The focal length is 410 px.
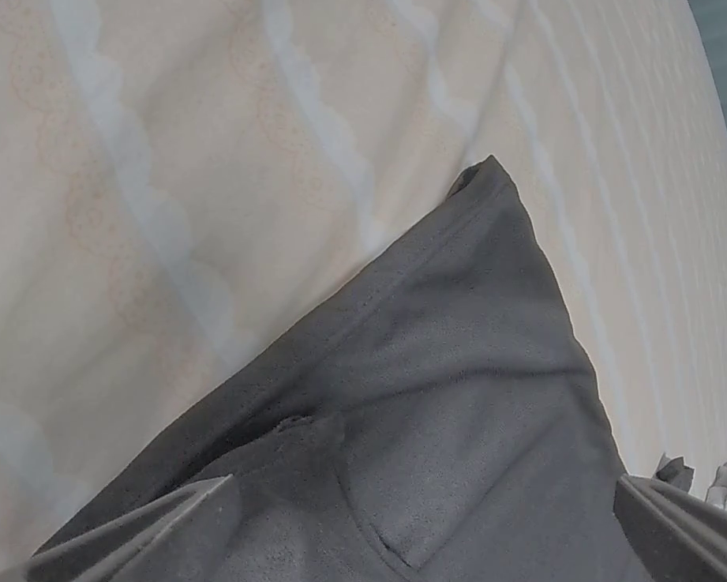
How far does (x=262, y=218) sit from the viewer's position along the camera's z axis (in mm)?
150

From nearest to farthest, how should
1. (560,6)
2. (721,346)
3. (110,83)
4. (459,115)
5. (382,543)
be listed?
(110,83) < (382,543) < (459,115) < (560,6) < (721,346)

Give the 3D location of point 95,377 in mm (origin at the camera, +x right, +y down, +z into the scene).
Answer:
(-85, 27, 118)

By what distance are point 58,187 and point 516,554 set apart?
11.22 inches

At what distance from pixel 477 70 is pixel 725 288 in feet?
2.477

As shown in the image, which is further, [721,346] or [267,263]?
[721,346]

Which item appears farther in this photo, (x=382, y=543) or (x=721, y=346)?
(x=721, y=346)

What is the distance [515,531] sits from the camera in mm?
211

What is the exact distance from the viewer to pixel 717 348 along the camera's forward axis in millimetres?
551

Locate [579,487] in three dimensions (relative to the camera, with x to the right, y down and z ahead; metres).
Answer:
(0.148, 0.140, 0.246)

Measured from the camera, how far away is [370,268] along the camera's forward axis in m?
0.168

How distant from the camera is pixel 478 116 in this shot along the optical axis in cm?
21.0

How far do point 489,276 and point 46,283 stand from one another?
18.1 cm

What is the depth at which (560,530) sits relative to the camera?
0.767 feet

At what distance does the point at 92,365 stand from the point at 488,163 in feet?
0.627

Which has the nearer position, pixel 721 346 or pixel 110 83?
pixel 110 83

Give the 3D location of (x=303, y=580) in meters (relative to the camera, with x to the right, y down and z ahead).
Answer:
(-0.027, 0.115, 0.144)

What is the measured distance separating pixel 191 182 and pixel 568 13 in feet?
1.154

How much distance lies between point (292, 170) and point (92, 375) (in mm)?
101

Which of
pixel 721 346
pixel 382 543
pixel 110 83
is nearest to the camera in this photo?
pixel 110 83

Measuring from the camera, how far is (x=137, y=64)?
0.403 feet

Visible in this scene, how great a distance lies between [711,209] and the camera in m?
0.560

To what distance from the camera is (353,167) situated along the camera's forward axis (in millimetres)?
170
